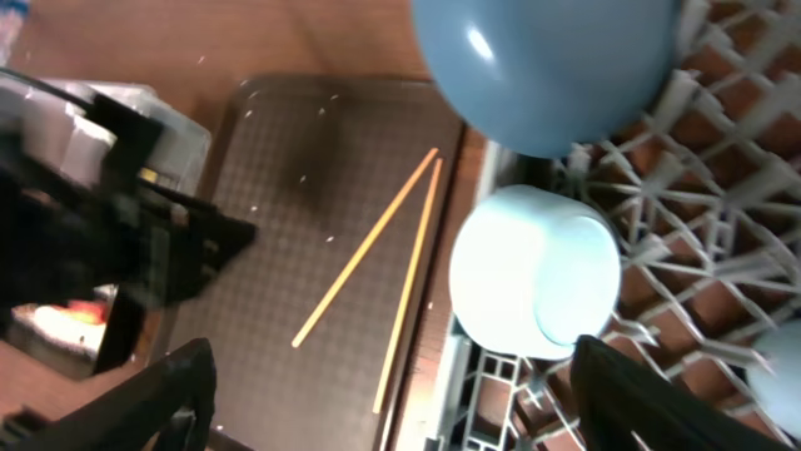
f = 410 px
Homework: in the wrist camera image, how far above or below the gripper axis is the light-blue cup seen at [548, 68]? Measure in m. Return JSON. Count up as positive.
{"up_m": 0.055}
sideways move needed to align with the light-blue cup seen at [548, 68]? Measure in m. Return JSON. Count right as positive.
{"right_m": 0.088}
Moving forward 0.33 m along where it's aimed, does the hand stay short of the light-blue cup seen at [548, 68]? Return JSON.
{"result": false}
